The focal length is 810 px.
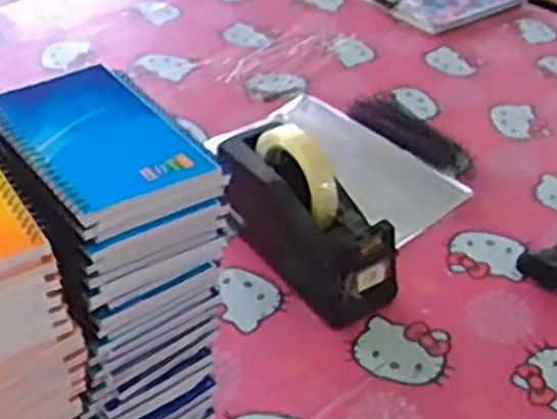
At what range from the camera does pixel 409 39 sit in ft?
3.910

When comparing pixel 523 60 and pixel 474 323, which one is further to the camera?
pixel 523 60

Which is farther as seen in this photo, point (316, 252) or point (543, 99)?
point (543, 99)

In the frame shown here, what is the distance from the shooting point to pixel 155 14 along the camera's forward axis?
121.1 cm

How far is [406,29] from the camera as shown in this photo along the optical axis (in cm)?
121.6

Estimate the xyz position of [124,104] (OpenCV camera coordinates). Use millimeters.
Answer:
(-92, -62, 486)

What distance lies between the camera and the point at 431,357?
714mm

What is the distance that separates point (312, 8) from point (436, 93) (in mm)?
292

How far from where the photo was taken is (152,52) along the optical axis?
1146mm

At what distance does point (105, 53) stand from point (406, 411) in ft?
2.246

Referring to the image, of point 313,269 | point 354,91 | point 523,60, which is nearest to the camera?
point 313,269

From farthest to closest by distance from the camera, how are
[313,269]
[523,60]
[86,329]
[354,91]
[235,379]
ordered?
[523,60] > [354,91] > [313,269] > [235,379] > [86,329]

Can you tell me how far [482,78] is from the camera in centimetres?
110.0

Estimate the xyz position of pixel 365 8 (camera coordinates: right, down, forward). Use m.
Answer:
(0.135, -0.312, 1.249)

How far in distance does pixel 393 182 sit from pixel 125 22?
1.680ft

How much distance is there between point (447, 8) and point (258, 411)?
2.597ft

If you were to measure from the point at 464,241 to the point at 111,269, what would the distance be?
1.592 ft

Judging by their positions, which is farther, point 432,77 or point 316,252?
point 432,77

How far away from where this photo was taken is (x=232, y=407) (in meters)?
0.670

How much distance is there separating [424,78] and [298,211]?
42.7 cm

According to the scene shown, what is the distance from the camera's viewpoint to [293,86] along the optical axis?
1052mm

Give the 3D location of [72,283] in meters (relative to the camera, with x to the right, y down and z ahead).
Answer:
(-0.112, 0.040, 0.446)

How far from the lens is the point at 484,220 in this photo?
87.3 centimetres
